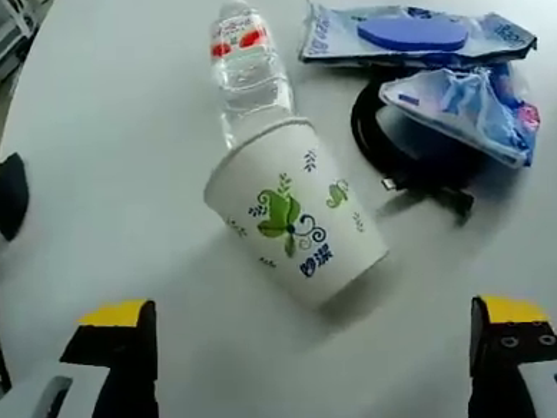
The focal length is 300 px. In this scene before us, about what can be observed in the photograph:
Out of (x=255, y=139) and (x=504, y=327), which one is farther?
(x=255, y=139)

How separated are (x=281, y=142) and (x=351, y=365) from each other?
127mm

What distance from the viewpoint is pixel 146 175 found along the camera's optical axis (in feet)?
0.736

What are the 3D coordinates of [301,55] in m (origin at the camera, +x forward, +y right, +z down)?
(0.218, 0.016, -0.122)

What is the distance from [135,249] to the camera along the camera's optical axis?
7.92 inches

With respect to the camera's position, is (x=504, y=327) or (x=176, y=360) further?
(x=176, y=360)

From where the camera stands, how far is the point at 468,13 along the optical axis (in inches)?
10.08

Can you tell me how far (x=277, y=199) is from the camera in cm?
12.8

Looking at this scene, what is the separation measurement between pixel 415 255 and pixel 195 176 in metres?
0.160

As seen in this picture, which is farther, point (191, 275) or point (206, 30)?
point (206, 30)

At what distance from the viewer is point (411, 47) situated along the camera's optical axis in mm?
203

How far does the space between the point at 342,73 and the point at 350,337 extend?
0.669 feet

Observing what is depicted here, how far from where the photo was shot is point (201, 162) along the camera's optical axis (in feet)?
0.725

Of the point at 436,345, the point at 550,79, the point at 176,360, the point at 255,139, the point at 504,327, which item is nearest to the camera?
the point at 504,327

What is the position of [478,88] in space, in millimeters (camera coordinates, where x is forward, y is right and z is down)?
(122, 103, -61)

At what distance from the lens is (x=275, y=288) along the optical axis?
0.178 metres

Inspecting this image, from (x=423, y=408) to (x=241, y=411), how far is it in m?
0.105

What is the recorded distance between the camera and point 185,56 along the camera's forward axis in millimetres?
278

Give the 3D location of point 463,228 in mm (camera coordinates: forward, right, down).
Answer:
(170, 118, 16)

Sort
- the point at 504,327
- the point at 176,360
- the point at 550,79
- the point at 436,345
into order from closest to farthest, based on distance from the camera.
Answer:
the point at 504,327 < the point at 436,345 < the point at 176,360 < the point at 550,79

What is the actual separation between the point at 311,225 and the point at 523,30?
252 millimetres

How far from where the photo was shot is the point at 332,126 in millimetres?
215

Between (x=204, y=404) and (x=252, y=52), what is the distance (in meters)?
0.230
